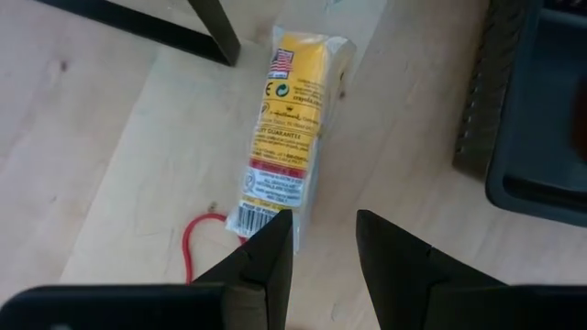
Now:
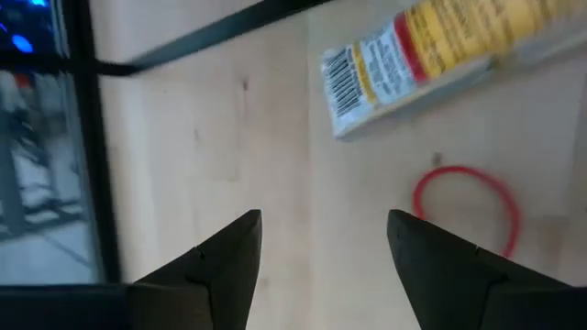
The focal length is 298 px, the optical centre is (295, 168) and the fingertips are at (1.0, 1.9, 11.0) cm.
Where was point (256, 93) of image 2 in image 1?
[74, 80]
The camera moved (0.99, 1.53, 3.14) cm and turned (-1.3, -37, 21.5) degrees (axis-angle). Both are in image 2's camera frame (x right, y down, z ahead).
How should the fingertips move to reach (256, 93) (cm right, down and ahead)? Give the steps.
In image 1: (74, 80)
Lens distortion: small
With the camera's turn undone = (74, 80) rotated by (1.3, 37, -21.5) degrees = (280, 130)
Shift in y = 130 - 93 = 37 px
Pixels from centre = 130 - 168 = -38 px
Depth = (focal length * move down - pixels from centre * move ahead) / shift = (298 * 1.53 - (-38) * 3.14) / 37 = (455.94 - (-119.32)) / 37 = 575.26 / 37 = 15.5 cm
Right of the camera = (x - centre x) * depth / focal length = (256 - 295) * 15.5 / 298 = -2.0 cm
Down from the camera = (y - centre y) * depth / focal length = (93 - 168) * 15.5 / 298 = -3.9 cm
From the fingertips = (right, down, depth) - fingertips = (-2.0, -3.9, 15.5) - (1.0, 1.9, 11.0) = (-3.0, -5.8, 4.5) cm
Between the fingers? no
